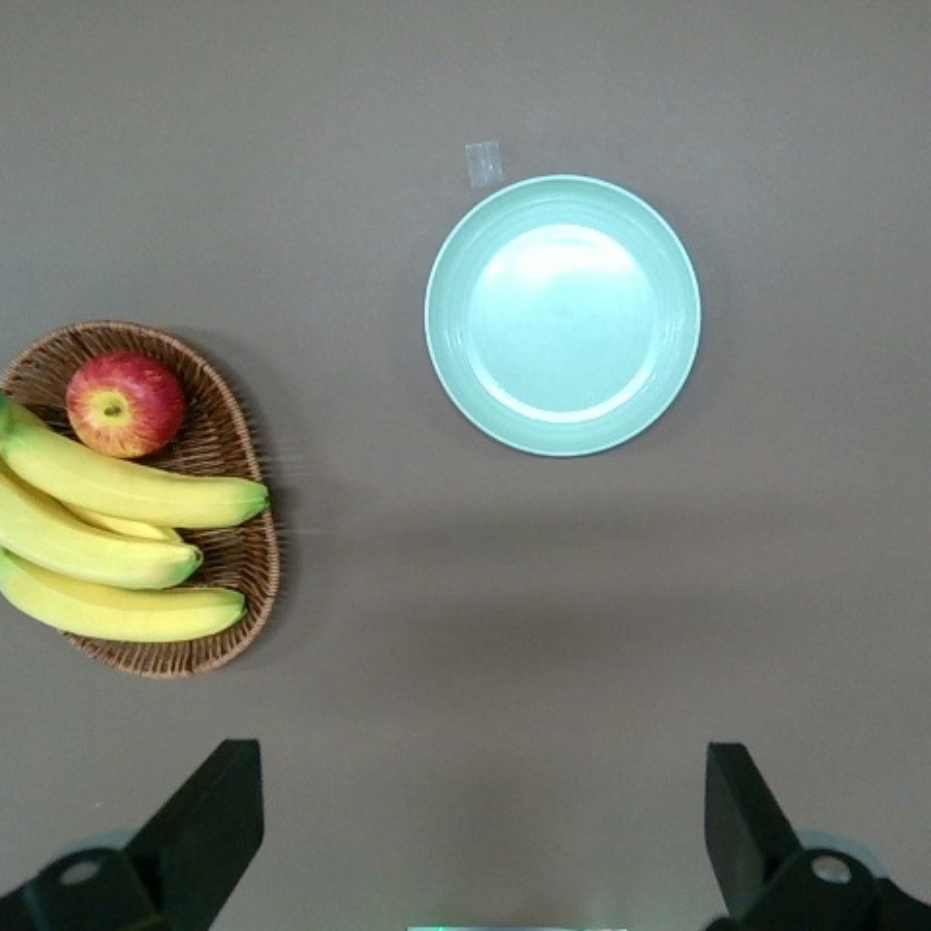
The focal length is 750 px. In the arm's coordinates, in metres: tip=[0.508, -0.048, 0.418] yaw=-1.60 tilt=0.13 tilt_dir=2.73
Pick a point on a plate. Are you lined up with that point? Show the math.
Plate: pixel (563, 291)
Spot straight below the gripper: (546, 444)
Error right in the image ~ 0.014 m
Error up in the image ~ 0.111 m
Image right, in the arm's axes = (cos(yaw), sin(yaw)) = (cos(-1.60), sin(-1.60)) = (-0.029, -1.000)
Image up, in the arm's axes = (-sin(yaw), cos(yaw)) = (1.000, -0.029)
Move = error right * image right + error up * image up = 0.014 * (-0.029, -1.000) + 0.111 * (1.000, -0.029) = (0.111, -0.017) m
New position = tip + move = (0.508, -0.048) + (0.111, -0.017) = (0.619, -0.065) m
Length of the move = sqrt(0.111**2 + (-0.017)**2) = 0.112 m
Lined up (within 0.02 m)? 0.112 >= 0.02, so no
